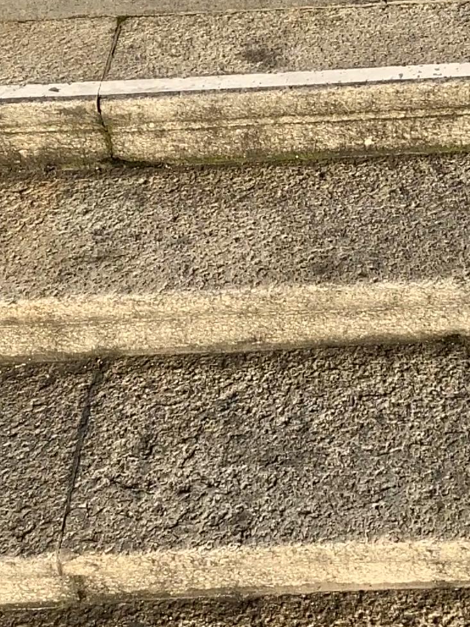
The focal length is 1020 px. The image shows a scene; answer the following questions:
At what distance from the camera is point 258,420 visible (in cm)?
136

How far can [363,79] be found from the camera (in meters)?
1.52

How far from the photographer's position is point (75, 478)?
131 centimetres

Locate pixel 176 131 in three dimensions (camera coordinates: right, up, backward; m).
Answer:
(-0.09, 0.28, -1.58)

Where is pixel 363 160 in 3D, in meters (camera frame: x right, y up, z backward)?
(0.20, 0.24, -1.60)

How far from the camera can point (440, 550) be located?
120cm

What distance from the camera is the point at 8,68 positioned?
1.63m

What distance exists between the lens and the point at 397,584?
1264 mm

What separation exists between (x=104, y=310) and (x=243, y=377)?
0.70 ft

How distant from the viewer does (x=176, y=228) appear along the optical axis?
1.49m

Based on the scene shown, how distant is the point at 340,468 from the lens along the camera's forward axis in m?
1.28

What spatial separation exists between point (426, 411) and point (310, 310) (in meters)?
0.20

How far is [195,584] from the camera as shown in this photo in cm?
127

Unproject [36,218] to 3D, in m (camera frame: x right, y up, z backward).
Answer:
(-0.30, 0.14, -1.54)
